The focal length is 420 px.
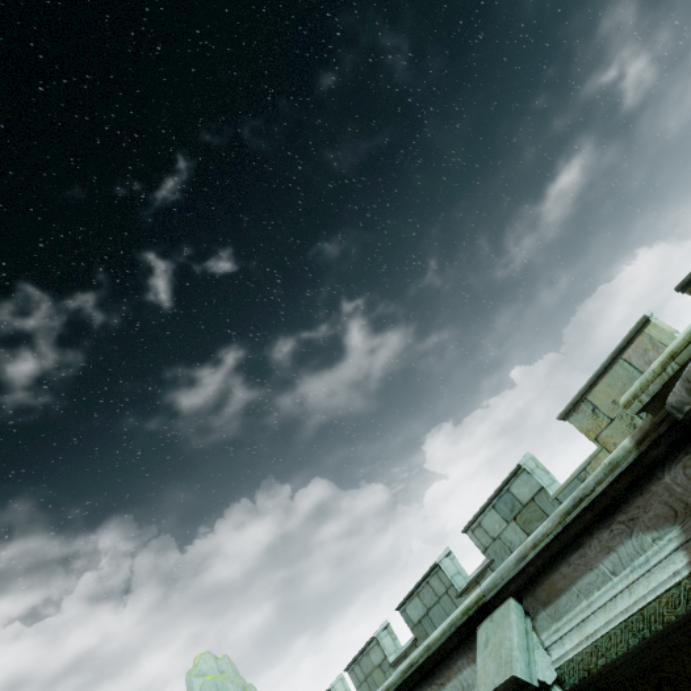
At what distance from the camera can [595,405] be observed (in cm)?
714

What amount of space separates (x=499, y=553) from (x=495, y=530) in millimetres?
492

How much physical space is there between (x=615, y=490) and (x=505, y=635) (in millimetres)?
1967

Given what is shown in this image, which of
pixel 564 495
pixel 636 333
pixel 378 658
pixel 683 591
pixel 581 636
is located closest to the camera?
pixel 683 591

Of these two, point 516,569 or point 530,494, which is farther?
point 530,494

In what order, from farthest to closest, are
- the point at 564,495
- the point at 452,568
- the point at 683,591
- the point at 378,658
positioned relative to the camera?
the point at 378,658 > the point at 452,568 > the point at 564,495 > the point at 683,591

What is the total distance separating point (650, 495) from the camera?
3536mm

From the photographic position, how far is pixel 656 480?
3.50 metres

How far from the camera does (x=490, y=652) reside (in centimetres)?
439

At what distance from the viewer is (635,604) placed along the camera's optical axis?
351 cm

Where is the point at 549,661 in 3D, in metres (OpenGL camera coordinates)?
(2.07, -3.18, -4.12)

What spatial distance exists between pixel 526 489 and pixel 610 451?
1844 mm

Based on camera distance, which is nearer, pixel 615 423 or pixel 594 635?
pixel 594 635

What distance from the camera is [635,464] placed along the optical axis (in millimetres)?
3527

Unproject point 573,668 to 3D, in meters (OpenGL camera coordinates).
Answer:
(2.20, -3.09, -3.91)

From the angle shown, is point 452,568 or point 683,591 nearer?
point 683,591

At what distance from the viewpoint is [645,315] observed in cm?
644

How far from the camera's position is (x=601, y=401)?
7.07 meters

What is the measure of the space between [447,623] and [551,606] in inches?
56.3

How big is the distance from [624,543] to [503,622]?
160cm

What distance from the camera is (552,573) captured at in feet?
13.9

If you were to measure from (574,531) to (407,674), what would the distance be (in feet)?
11.4

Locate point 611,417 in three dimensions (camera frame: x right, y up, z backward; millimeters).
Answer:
(4582, -1235, -6954)
